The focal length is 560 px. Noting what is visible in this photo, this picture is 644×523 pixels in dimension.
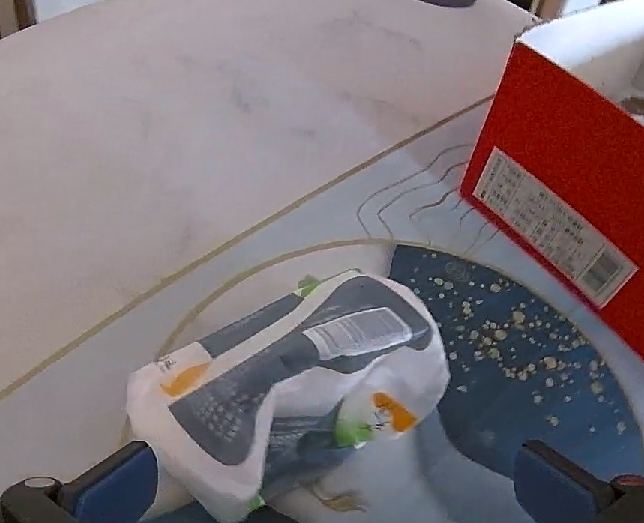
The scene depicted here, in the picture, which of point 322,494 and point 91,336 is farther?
point 91,336

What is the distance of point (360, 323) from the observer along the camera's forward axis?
0.185 metres

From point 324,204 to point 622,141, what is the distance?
162 mm

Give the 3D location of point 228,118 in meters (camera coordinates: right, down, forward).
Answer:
(-0.060, -0.092, 0.350)

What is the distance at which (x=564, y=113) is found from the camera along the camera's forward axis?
0.806 ft

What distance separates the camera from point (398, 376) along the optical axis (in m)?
0.190

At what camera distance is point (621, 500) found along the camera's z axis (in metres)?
0.085

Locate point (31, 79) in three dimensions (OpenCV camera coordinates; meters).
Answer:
(-0.213, -0.138, 0.362)

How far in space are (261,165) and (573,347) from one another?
20.3cm

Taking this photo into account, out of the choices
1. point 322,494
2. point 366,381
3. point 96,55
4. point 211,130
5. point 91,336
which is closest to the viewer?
point 366,381

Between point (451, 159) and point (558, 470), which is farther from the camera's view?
point (451, 159)

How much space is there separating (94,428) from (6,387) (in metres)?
0.050

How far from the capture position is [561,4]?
2.479 ft

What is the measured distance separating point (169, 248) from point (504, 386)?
0.593 feet

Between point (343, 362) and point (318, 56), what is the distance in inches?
11.63

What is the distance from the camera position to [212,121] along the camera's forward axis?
1.140 ft

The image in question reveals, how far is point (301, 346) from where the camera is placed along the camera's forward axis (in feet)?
0.579

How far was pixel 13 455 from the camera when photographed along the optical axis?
20.7 cm

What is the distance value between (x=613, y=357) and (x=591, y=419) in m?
0.043

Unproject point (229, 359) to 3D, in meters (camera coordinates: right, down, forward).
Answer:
(-0.032, 0.033, 0.187)

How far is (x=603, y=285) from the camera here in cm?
27.5

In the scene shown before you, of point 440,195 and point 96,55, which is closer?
point 440,195

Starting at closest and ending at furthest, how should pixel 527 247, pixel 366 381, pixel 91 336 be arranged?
pixel 366 381 < pixel 91 336 < pixel 527 247
